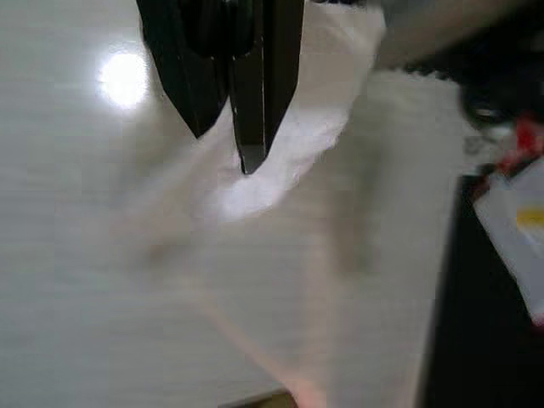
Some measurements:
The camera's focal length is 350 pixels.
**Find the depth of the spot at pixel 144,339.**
81.3 cm

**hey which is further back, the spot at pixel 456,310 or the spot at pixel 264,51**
The spot at pixel 456,310

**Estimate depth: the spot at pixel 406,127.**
82.6 cm

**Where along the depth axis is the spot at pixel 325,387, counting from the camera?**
85.0 cm

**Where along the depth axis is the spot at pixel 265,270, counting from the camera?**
80.3 cm

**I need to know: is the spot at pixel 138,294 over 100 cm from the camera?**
No

